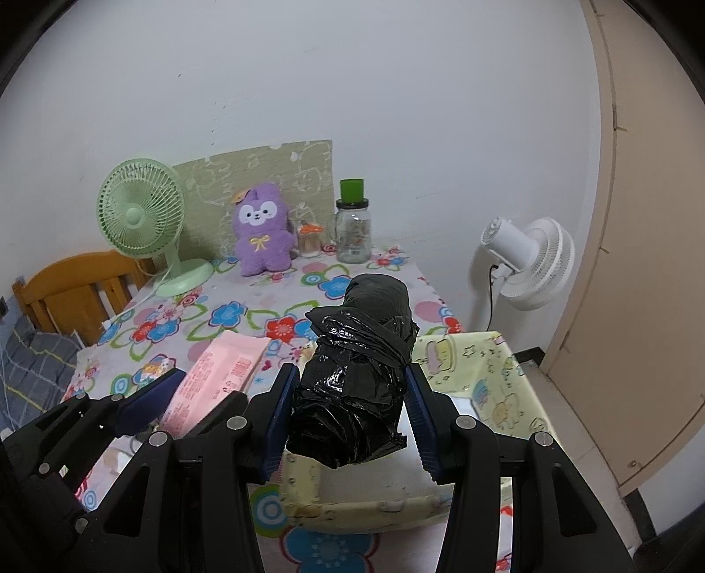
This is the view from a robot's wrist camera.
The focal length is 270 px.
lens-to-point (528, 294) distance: 619 millimetres
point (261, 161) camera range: 597 millimetres
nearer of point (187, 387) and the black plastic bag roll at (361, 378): The black plastic bag roll at (361, 378)
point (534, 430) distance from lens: 163 millimetres
